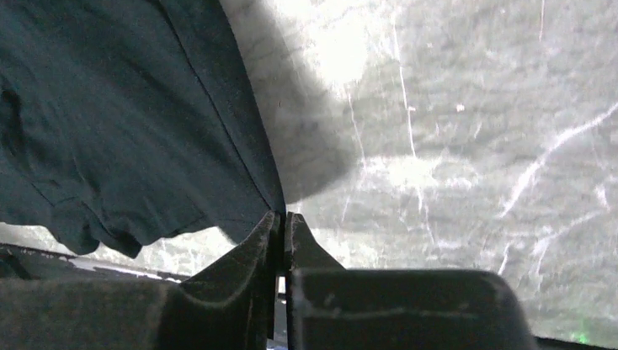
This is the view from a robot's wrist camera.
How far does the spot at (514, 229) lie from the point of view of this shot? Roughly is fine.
163 mm
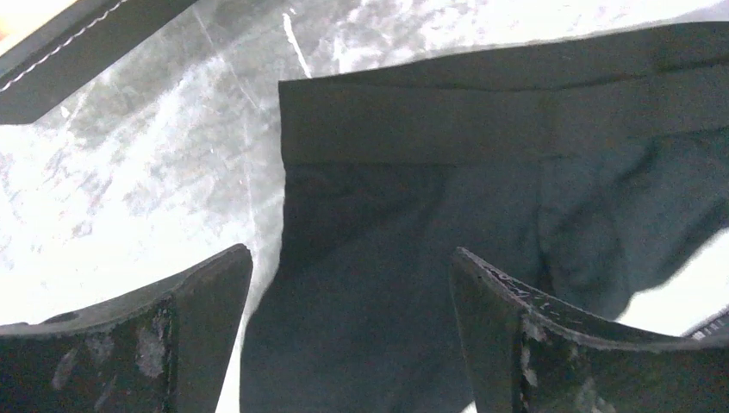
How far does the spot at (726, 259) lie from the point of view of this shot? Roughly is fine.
292 mm
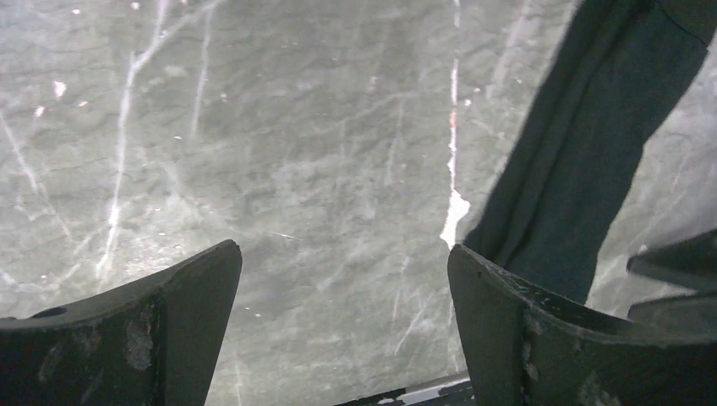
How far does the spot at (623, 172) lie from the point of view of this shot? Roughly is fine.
258 mm
